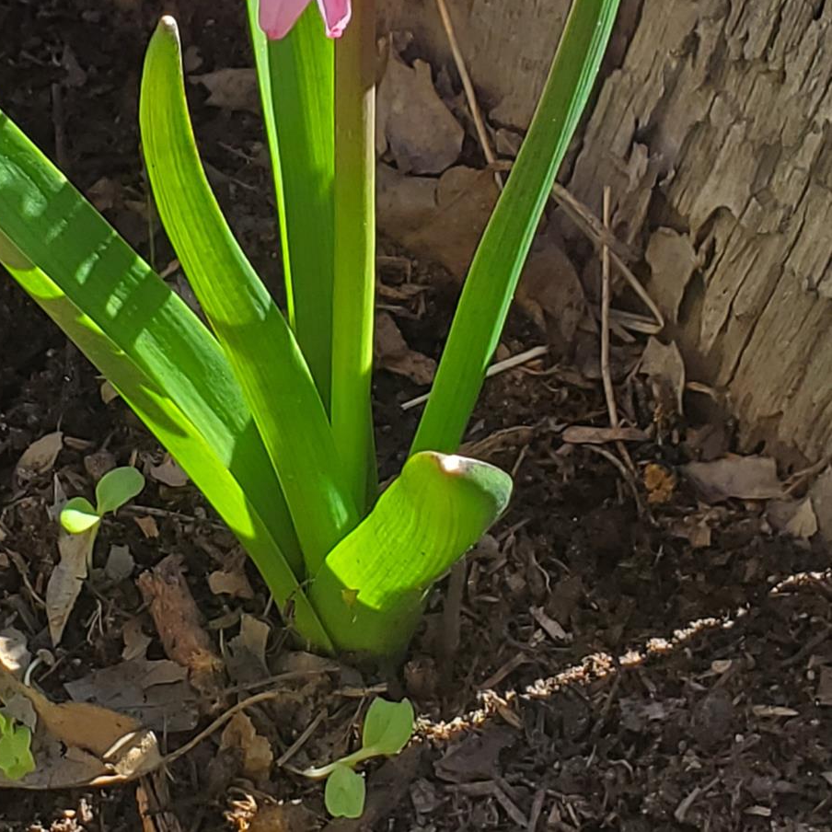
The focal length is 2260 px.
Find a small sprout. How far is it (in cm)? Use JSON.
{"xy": [374, 743], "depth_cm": 38.4}
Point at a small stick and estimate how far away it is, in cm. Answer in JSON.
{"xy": [607, 306], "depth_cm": 45.2}
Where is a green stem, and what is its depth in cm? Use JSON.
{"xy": [356, 237], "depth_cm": 36.6}
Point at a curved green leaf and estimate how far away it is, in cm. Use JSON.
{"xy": [538, 157], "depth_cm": 35.7}
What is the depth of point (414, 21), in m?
0.48
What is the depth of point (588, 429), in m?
0.45
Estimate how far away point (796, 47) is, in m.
0.41
